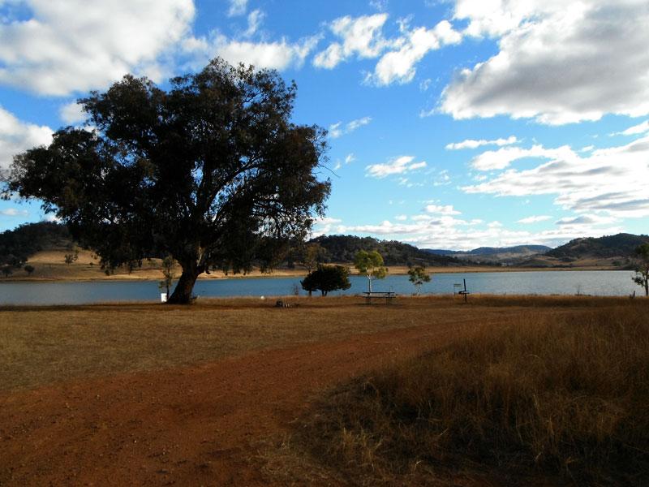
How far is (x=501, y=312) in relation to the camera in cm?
1989

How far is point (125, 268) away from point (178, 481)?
80.5ft

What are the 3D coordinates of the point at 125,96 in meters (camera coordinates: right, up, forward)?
(-9.63, 7.12, 22.42)

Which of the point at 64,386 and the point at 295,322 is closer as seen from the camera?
the point at 64,386

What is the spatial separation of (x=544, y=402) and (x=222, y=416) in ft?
13.3

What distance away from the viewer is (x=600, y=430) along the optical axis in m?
4.80

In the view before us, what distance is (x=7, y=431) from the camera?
591 centimetres

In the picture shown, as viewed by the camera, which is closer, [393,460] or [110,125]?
[393,460]

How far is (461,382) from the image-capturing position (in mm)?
6062

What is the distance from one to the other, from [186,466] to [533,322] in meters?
8.26

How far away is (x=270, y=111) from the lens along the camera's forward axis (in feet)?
79.7

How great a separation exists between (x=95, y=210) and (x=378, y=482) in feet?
67.0

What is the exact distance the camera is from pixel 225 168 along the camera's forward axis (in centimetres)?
2419

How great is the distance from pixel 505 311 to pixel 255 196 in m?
13.3

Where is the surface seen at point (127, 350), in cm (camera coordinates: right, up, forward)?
(-476, -258, 1121)

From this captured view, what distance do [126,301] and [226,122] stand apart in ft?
45.5

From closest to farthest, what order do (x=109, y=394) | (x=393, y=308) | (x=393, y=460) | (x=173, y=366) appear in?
(x=393, y=460) → (x=109, y=394) → (x=173, y=366) → (x=393, y=308)

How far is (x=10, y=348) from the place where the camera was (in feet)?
36.1

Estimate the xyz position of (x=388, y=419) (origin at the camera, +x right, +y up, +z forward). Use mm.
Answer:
(761, -2098, 5539)

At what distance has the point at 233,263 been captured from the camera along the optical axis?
25.2 m

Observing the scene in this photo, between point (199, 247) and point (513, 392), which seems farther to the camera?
point (199, 247)

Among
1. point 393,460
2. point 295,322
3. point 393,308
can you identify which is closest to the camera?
point 393,460

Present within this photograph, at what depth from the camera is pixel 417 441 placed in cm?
509
